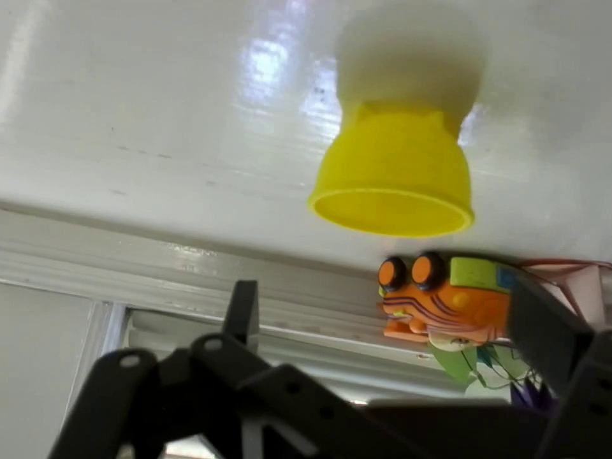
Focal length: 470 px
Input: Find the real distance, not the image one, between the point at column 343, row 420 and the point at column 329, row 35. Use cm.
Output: 10.1 cm.
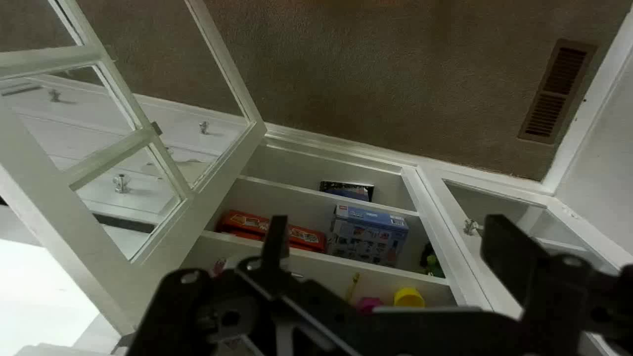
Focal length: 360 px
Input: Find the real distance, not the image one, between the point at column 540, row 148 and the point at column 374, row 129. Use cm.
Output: 61.1 cm.
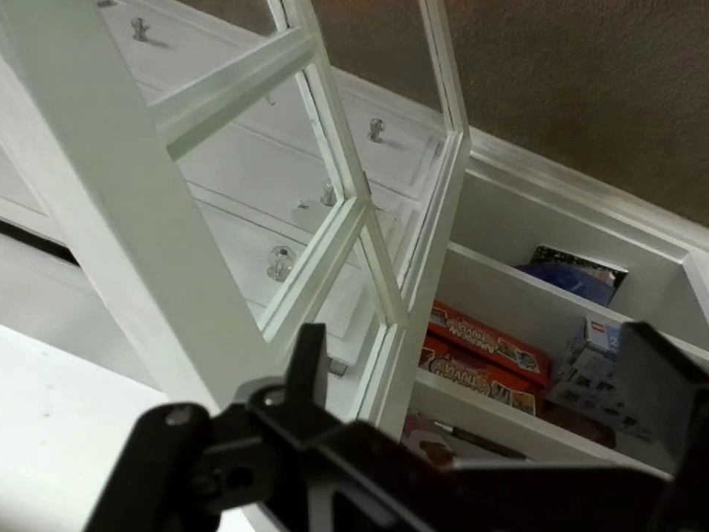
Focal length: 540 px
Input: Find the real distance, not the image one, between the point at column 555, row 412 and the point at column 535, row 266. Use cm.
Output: 33.7 cm.
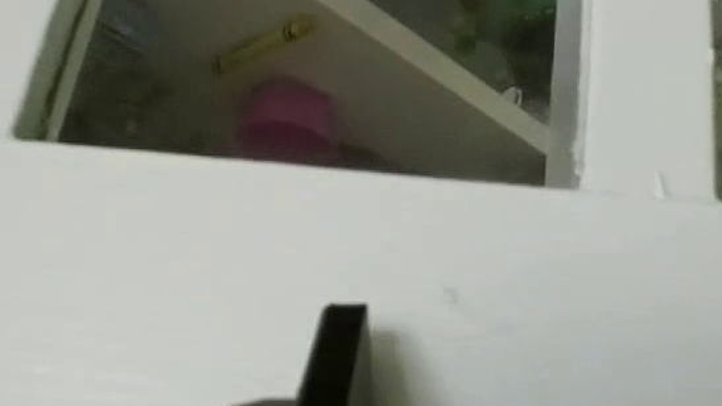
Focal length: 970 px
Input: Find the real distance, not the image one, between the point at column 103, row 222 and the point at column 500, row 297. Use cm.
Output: 7.2 cm.
